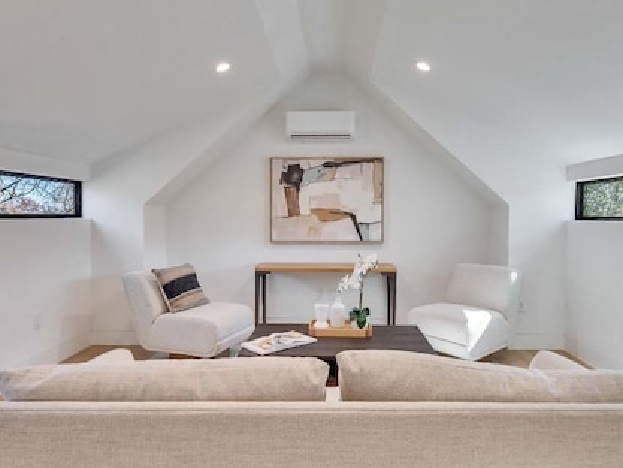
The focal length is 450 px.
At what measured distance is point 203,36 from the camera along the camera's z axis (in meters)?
2.77

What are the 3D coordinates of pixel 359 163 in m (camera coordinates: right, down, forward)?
(0.48, -0.71, 4.54)

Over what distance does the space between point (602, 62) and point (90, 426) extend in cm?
277

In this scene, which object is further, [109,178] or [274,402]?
[109,178]

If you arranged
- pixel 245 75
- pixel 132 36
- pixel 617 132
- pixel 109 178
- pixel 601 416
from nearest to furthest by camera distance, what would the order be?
pixel 601 416 < pixel 132 36 < pixel 617 132 < pixel 245 75 < pixel 109 178

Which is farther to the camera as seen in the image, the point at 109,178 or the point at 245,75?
the point at 109,178

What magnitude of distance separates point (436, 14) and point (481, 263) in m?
2.73

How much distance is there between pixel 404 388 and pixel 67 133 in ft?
10.5

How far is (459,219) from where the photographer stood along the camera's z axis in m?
4.55

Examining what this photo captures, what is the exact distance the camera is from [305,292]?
15.2ft

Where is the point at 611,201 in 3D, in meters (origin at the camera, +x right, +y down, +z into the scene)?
(2.47, -0.27, 3.65)

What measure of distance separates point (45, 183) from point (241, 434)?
351 cm

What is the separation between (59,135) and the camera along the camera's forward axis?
11.1 feet

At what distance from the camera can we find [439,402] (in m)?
1.22

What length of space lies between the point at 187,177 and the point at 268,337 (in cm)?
217

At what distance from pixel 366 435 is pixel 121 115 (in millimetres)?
3134

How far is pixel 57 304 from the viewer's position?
12.5 ft

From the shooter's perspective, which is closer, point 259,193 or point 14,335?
point 14,335

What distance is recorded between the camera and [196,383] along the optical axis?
1280 mm

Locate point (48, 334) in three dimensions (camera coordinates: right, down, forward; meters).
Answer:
(-2.09, 0.79, 3.70)

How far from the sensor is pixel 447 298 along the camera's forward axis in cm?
418

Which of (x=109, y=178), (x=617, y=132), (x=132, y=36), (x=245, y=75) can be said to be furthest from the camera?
(x=109, y=178)

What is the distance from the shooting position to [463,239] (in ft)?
14.9
